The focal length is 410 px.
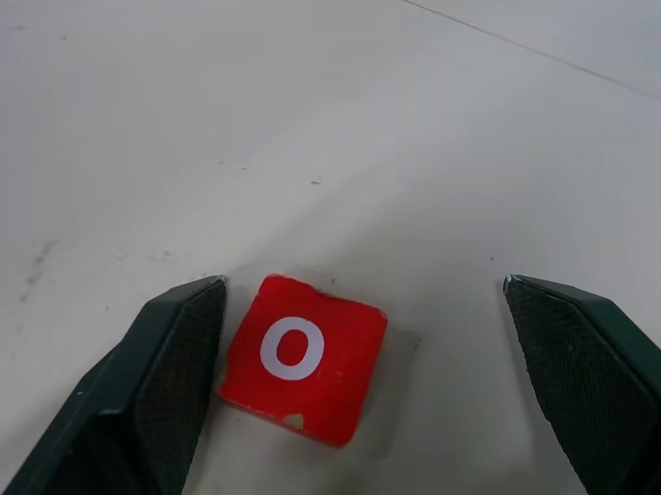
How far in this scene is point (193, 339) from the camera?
7.5 centimetres

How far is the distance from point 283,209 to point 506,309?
64 mm

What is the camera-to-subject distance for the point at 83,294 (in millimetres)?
98

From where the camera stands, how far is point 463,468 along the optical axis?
82 mm

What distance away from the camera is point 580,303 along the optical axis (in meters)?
0.074

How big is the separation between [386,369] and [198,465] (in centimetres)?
4.4

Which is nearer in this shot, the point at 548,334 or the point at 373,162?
the point at 548,334

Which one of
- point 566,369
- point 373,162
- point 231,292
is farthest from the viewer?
point 373,162

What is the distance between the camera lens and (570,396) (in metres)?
0.073

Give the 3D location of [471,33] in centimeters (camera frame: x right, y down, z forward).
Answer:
(5.9, -8.6, 16.2)

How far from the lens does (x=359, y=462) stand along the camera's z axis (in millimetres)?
82

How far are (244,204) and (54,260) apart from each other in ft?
0.162

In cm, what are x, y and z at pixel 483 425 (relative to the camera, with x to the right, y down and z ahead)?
(3.4, 3.8, 8.7)

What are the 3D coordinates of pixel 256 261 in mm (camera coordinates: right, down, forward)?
(-17, 3, 103)

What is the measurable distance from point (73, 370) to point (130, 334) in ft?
0.108

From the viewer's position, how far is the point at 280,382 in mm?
83

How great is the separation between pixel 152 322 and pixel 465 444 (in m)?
0.067

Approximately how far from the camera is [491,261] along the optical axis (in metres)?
0.109

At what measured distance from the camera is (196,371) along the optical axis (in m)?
0.077

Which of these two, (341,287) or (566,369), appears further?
(341,287)

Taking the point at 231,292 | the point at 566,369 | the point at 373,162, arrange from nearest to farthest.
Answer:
the point at 566,369 < the point at 231,292 < the point at 373,162

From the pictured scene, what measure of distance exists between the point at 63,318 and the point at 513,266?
11.3 cm

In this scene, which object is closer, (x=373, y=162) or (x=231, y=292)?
(x=231, y=292)
